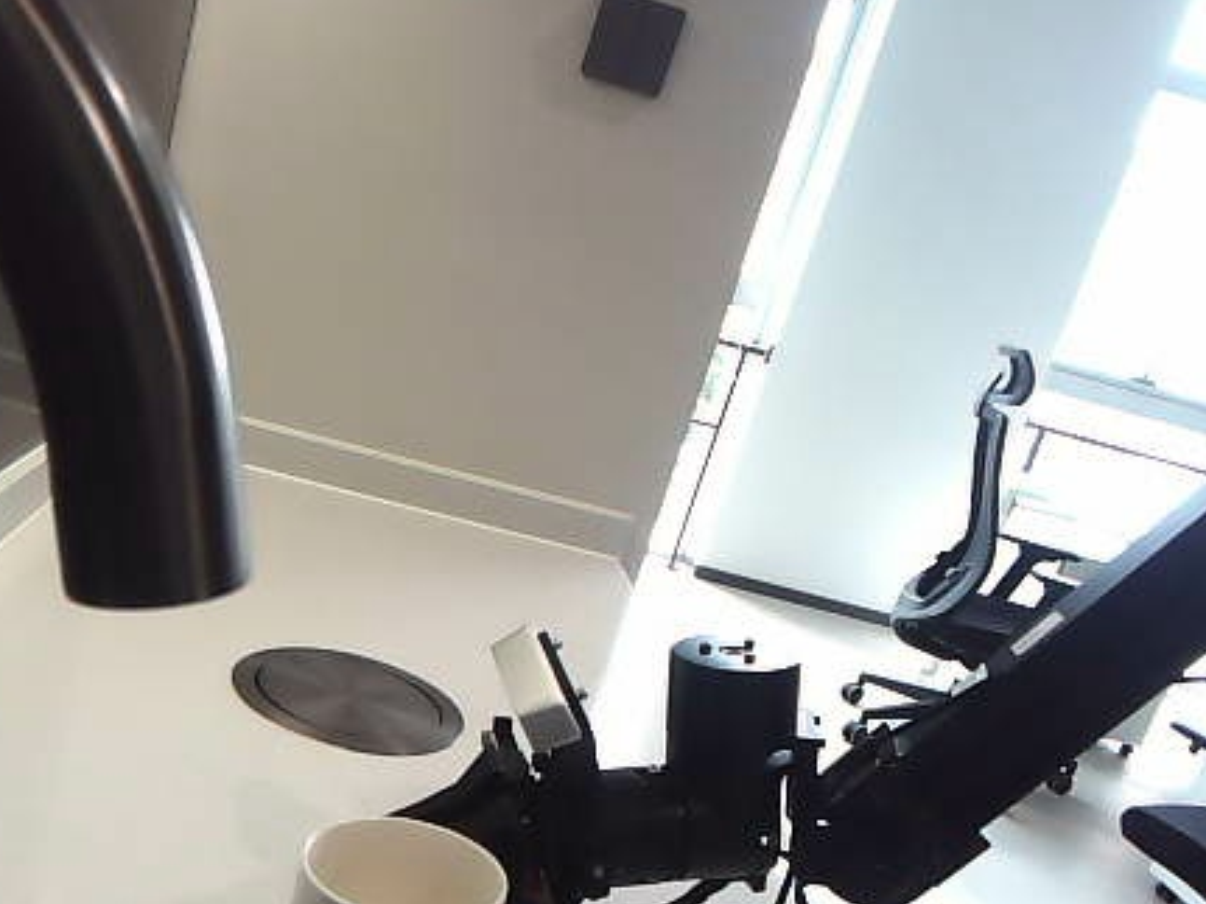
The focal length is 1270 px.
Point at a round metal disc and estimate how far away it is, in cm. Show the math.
Pixel: (334, 695)
Opposite edges: (237, 668), (460, 732)
Apparent size = √((460 − 237)² + (732 − 668)²) = 232 px
Real size ≈ 16.4 cm
Depth = focal length × real size / apparent size = 1270 × 16.4 / 232 = 89.8 cm
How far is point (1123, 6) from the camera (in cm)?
388.3
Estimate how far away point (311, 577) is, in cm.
112.0
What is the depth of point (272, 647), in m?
0.953
